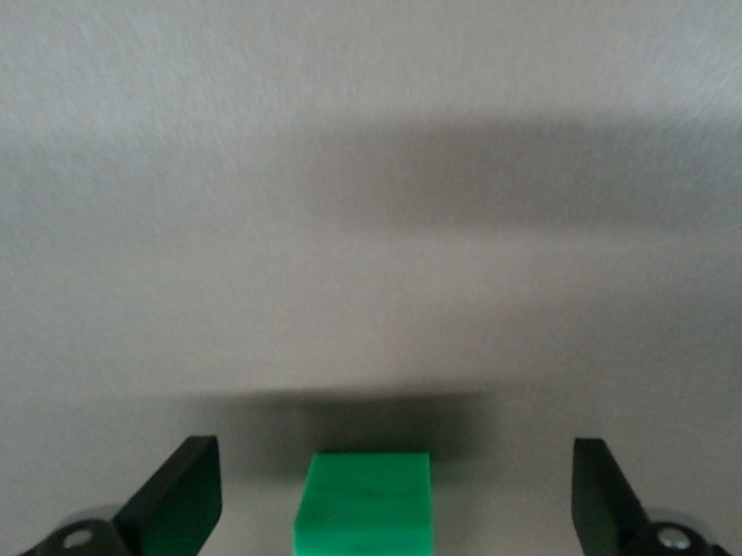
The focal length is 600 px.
The arm brings its fingertips to the green cube at pixel [363, 530] by translating the gripper 7 mm left, 3 mm down and 22 mm back.
